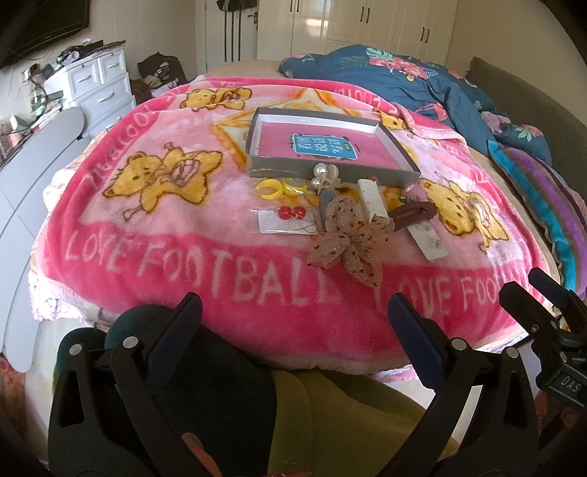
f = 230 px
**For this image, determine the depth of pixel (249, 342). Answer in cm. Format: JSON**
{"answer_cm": 20.8}

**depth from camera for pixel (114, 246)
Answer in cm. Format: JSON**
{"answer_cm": 22.6}

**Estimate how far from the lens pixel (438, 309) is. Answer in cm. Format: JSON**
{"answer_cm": 23.0}

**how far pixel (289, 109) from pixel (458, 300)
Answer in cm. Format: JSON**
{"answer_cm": 49.9}

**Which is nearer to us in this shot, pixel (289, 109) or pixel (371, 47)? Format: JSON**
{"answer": "pixel (289, 109)"}

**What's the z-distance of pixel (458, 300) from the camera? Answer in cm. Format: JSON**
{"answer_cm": 23.8}

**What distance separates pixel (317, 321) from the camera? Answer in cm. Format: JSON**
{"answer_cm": 21.0}

